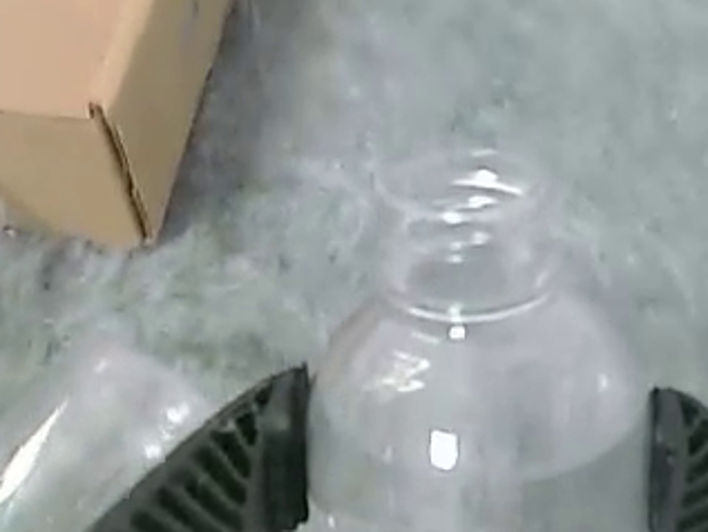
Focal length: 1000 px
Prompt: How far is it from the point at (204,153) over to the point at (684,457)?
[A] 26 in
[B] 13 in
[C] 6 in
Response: [C]

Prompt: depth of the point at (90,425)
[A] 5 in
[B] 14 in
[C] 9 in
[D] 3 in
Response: [C]

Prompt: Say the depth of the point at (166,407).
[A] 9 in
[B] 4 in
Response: [A]

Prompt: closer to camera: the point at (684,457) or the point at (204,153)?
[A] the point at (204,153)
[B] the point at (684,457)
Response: [B]

